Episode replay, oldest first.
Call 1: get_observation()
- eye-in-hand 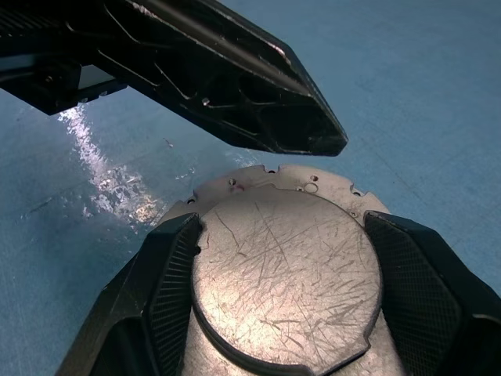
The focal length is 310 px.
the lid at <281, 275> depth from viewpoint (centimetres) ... 8.5
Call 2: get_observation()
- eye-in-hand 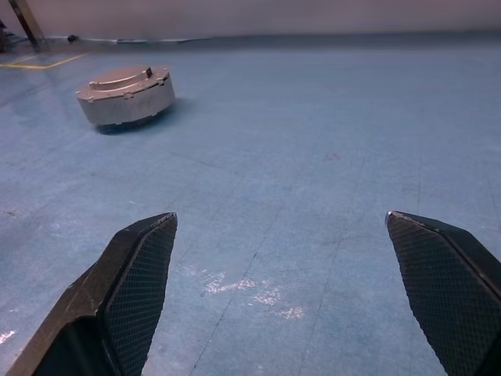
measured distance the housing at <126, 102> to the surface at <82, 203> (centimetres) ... 11.8
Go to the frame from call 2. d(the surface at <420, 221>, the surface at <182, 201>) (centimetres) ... 17.4
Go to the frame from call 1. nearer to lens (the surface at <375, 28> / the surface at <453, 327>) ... surface at <453, 327>
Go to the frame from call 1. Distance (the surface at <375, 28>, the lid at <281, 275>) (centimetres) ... 31.6
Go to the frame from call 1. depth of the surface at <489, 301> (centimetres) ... 5.9
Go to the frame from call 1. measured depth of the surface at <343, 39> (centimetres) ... 29.3
